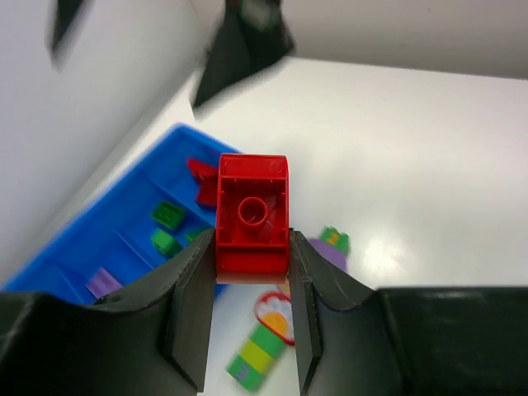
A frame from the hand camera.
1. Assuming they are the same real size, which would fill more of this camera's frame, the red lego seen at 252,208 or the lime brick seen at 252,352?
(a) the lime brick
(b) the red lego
b
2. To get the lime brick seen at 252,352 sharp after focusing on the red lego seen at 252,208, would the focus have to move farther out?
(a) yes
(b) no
a
